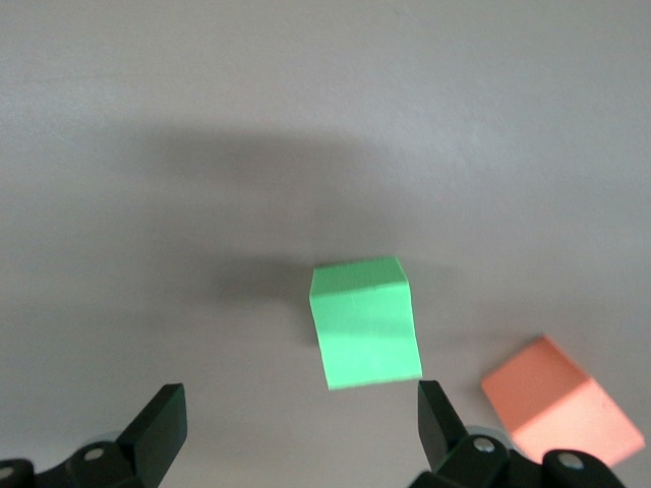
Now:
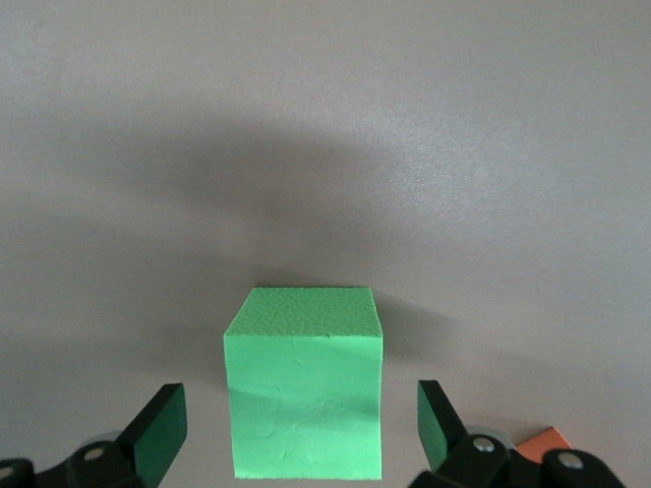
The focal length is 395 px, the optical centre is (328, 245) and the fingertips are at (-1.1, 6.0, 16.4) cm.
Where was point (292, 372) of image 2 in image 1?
[355, 314]
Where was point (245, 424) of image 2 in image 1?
[332, 350]
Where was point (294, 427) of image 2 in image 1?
[362, 348]
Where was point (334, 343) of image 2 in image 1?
[378, 293]
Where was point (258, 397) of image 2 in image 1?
[337, 332]
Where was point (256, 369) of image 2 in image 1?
[332, 315]
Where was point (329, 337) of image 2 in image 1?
[374, 289]
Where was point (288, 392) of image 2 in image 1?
[354, 327]
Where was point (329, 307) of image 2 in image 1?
[370, 273]
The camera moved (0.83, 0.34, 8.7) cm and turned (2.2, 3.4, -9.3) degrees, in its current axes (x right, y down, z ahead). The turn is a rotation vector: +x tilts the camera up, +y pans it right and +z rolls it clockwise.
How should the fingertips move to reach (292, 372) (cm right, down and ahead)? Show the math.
Match in image 1: (355, 314)
Lens distortion: small
Without the rotation = (355, 314) rotated by (-2.2, -3.4, 9.3) degrees = (319, 331)
Parallax in y = 331 − 372 = -41 px
Pixels from centre = 331 − 245 = 86 px
Depth = (focal length × move down − pixels from centre × move ahead) ÷ parallax = (395 × 0.34 − 86 × 8.7) ÷ (-41) = (134.3 − 748.2) ÷ (-41) = -613.9 ÷ (-41) = 15.0 cm
Right of the camera = (x − centre x) × depth ÷ focal length = (292 − 328) × 15.0 ÷ 395 = -1.4 cm
Down from the camera = (y − centre y) × depth ÷ focal length = (372 − 245) × 15.0 ÷ 395 = 4.8 cm
Offset = (right, down, depth) − fingertips = (-1.4, 4.8, 15.0) − (-1.1, 6.0, 16.4) = (-0.3, -1.2, -1.4) cm
Is that point where the fingertips would close? maybe
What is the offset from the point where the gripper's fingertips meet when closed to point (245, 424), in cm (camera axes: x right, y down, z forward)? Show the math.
Match in image 1: (332, 350)
Lens distortion: small
Without the rotation = (332, 350) rotated by (-2.2, -3.4, 9.3) degrees = (290, 364)
Parallax in y = 364 − 424 = -60 px
Pixels from centre = 364 − 245 = 119 px
Depth = (focal length × move down − pixels from centre × move ahead) ÷ parallax = (395 × 0.34 − 119 × 8.7) ÷ (-60) = (134.3 − 1035.3) ÷ (-60) = -901 ÷ (-60) = 15.0 cm
Right of the camera = (x − centre x) × depth ÷ focal length = (245 − 328) × 15.0 ÷ 395 = -3.2 cm
Down from the camera = (y − centre y) × depth ÷ focal length = (424 − 245) × 15.0 ÷ 395 = 6.8 cm
Offset = (right, down, depth) − fingertips = (-3.2, 6.8, 15.0) − (-1.1, 6.0, 16.4) = (-2.1, 0.8, -1.4) cm
Is that point where the fingertips would close? maybe
